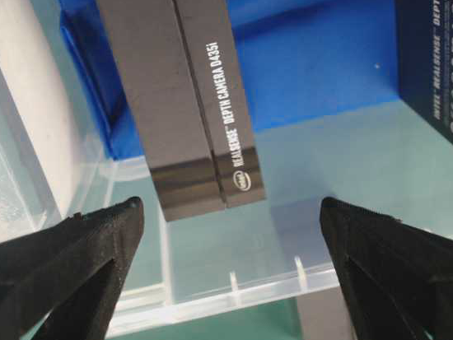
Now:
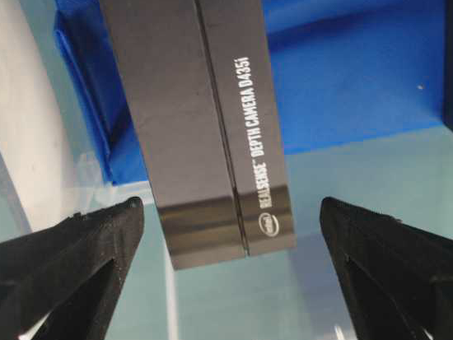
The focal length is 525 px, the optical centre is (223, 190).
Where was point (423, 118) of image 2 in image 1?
[381, 94]
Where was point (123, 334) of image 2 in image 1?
hidden
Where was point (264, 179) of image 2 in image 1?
[236, 142]
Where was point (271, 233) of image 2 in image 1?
[244, 188]
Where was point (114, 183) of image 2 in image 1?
[115, 159]
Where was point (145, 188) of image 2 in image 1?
[142, 163]
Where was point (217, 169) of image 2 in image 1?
[197, 134]
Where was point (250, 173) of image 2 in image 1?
[224, 137]
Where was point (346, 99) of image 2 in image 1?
[312, 79]
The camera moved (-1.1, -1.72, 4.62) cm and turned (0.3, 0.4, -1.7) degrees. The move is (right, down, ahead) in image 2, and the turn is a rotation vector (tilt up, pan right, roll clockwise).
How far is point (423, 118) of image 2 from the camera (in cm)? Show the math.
In image 1: (381, 94)
Lens distortion: small
Without the rotation = (381, 94) rotated by (-0.3, -0.4, 1.7) degrees = (380, 102)
Shift in x = 380 - 423 = -43 px
Pixels from centre = 380 - 223 = 157 px
Depth = (focal length · move right - pixels from centre · move ahead) / shift = (525 · (-1.1) - 157 · 4.62) / (-43) = (-577.5 - 725.34) / (-43) = -1302.84 / (-43) = 30.3 cm
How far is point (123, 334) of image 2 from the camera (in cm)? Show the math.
In image 1: hidden, so can't triangulate
Estimated depth ≈ 37.4 cm
